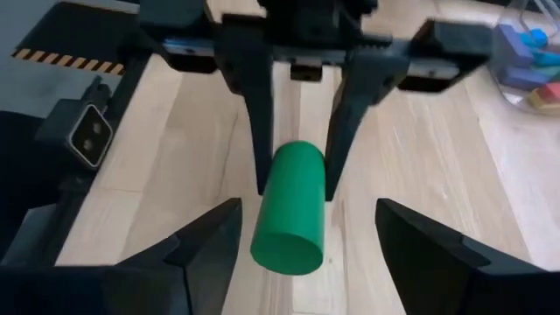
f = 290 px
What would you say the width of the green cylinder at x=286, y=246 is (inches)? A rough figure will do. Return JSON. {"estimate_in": 1}
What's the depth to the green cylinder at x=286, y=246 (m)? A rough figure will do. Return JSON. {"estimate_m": 0.11}
